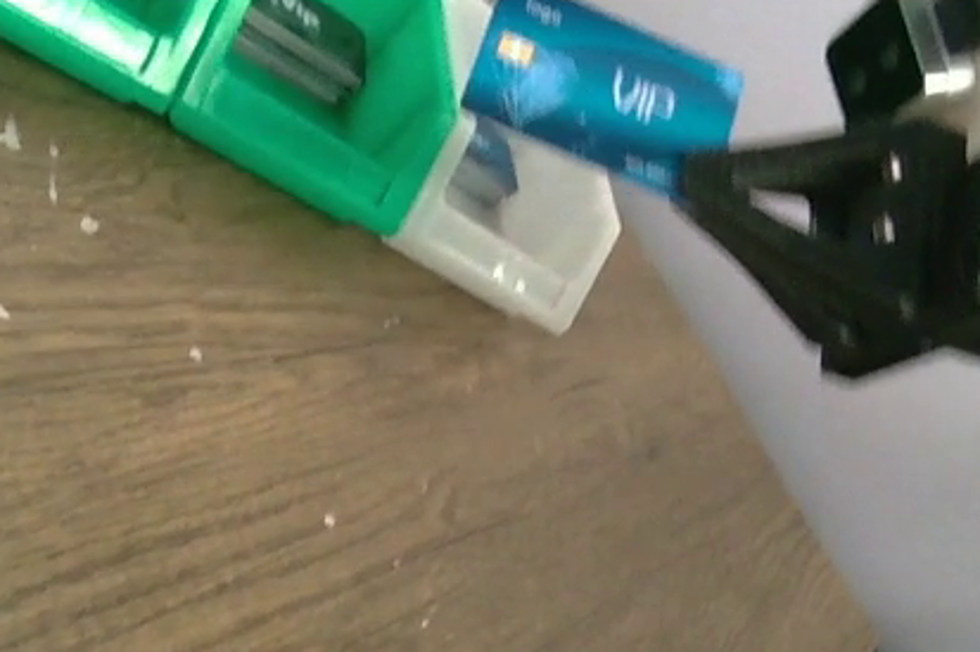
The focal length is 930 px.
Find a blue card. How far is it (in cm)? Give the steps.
Pixel: (575, 77)
Edge pixels: (484, 38), (726, 142)
Apparent size = sqrt((726 - 484)^2 + (142 - 38)^2) = 263 px
Real size: about 8.2 cm
Distance = focal length * real size / apparent size = 930 * 8.2 / 263 = 29.0 cm
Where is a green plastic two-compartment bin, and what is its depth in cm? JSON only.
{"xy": [359, 157], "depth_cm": 43.7}
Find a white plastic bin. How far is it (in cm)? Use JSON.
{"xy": [527, 259], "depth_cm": 50.1}
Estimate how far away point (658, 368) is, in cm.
65.2
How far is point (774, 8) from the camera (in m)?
0.71
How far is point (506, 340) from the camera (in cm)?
53.5
